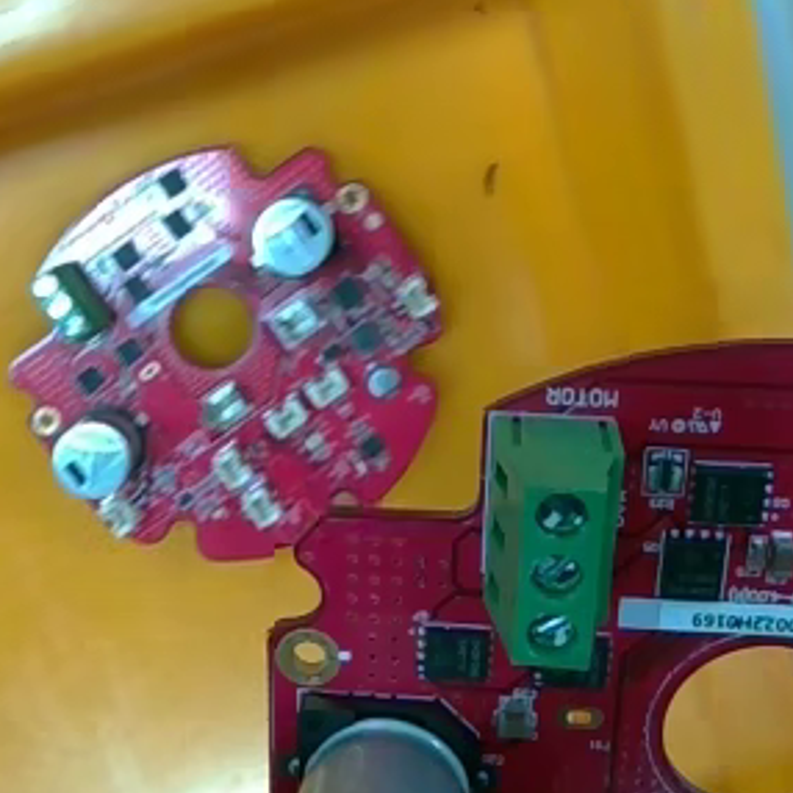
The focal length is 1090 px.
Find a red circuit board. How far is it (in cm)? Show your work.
Location: (325, 381)
Edges: (113, 433), (403, 240)
Apparent span = √((403 − 113)² + (433 − 240)²) = 348 px
Real span ≈ 7.5 cm
Distance = focal length × real span / apparent span = 1090 × 7.5 / 348 = 23.5 cm
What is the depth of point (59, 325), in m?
0.237
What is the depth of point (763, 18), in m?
0.250
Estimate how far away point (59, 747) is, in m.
0.269
